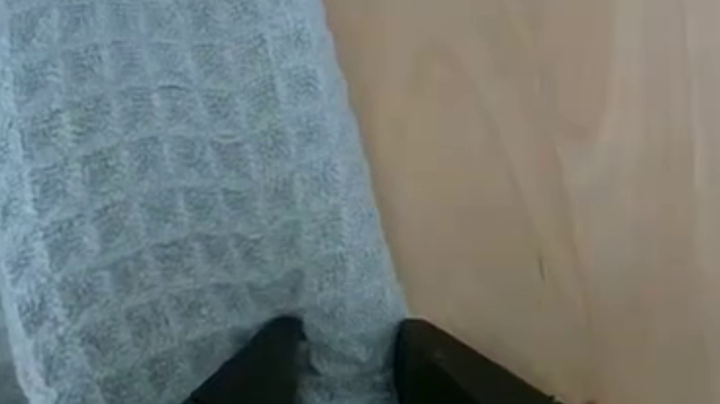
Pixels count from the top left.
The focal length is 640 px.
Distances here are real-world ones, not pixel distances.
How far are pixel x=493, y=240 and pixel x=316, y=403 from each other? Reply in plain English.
I'd say 4.0 cm.
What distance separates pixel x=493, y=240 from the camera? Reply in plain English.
10.7 cm.
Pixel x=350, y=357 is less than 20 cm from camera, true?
Yes
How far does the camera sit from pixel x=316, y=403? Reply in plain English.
I'd estimate 10.5 cm.
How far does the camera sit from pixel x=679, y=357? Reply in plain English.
Its depth is about 10.3 cm.
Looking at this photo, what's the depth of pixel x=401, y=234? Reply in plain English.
Pixel x=401, y=234 sits about 11.0 cm away.
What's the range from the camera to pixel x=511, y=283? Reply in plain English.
It's roughly 10.7 cm from the lens.
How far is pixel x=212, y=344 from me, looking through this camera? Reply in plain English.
Maybe 10.2 cm.
